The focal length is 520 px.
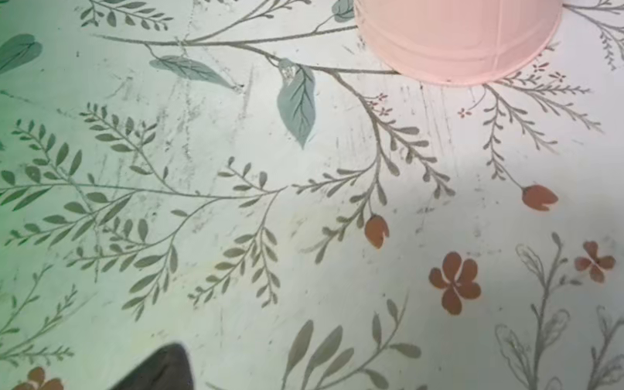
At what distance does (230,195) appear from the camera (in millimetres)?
206

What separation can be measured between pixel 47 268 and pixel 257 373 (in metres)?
0.082

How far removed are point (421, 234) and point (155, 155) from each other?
0.345ft

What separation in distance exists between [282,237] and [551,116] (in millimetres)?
107

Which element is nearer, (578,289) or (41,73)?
(578,289)

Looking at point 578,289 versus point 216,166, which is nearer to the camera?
point 578,289

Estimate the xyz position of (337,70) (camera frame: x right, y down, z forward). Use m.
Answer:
(0.011, -0.048, 0.218)

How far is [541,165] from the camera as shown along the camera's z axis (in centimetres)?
18.0

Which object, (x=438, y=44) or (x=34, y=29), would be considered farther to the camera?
(x=34, y=29)

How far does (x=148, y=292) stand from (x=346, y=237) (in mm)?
64

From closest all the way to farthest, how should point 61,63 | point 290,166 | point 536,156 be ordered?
point 536,156 < point 290,166 < point 61,63

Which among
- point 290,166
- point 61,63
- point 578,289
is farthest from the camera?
point 61,63

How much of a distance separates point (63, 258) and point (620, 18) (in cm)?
22.9

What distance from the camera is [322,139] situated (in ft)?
0.677

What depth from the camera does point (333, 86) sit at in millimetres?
215

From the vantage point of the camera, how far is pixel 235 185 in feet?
0.681

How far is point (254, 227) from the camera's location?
19.9 cm

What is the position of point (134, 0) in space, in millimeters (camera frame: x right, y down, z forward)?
(-79, -85, 257)

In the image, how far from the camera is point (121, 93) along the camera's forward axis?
23.6cm

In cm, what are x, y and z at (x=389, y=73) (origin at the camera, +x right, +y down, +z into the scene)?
(3.1, -4.6, 21.2)

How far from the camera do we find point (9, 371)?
0.200 metres

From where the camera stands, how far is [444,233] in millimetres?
181

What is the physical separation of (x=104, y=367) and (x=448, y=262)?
0.354 feet
